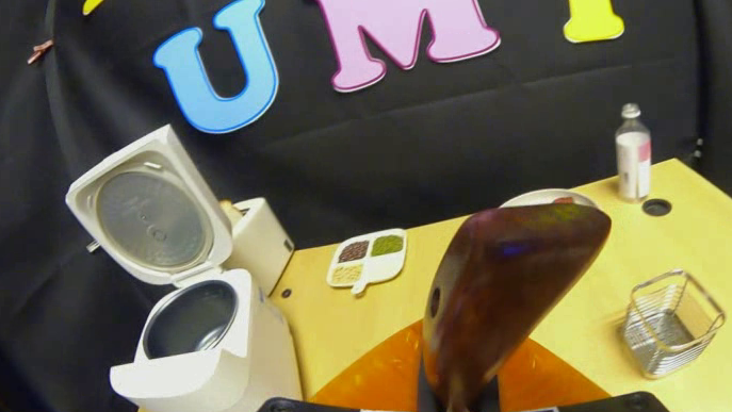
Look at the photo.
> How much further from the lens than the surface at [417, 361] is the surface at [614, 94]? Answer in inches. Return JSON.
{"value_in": 19.6}
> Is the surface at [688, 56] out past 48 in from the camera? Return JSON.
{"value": false}
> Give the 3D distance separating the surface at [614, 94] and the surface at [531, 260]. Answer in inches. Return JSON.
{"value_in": 32.6}
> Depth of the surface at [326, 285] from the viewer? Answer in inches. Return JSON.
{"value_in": 25.5}
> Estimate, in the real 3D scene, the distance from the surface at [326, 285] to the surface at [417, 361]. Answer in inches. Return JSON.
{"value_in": 22.1}
